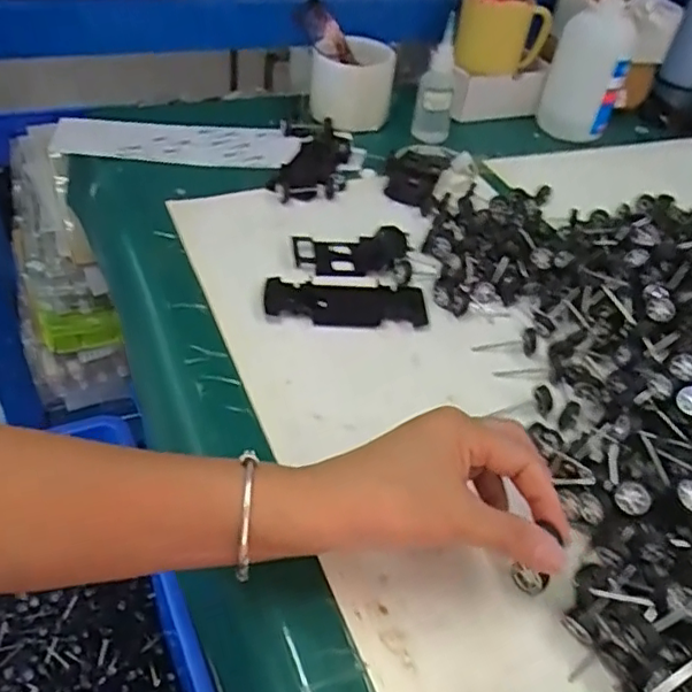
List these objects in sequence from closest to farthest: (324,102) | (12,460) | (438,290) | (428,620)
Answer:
1. (12,460)
2. (428,620)
3. (438,290)
4. (324,102)

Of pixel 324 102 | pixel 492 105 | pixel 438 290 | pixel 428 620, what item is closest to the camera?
pixel 428 620

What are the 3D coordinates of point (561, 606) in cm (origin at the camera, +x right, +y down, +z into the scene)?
(11.4, 13.7, 35.3)

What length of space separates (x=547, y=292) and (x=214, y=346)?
10.49 inches

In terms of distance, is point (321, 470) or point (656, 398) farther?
point (656, 398)

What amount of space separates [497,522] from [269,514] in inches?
4.19

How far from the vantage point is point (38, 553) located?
308 mm

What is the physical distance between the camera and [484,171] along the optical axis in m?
0.708

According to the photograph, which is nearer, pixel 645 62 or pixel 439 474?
pixel 439 474

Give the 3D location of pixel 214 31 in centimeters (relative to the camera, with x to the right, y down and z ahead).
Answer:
(-14.2, -34.0, 72.5)

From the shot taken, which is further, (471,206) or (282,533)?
(471,206)

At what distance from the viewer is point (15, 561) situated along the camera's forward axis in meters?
0.308

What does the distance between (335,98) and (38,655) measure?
0.789 metres

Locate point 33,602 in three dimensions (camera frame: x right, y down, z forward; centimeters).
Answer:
(-44.6, 36.7, 95.8)

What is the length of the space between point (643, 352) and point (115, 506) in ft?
1.159

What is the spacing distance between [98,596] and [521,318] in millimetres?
790

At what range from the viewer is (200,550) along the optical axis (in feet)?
1.026

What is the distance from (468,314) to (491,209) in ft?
0.478

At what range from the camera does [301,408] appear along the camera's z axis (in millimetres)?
438

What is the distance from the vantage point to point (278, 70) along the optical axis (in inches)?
64.09

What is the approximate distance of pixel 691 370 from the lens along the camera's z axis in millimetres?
419

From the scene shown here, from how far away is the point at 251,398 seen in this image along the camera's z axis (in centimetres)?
44.3

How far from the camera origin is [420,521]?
310 millimetres
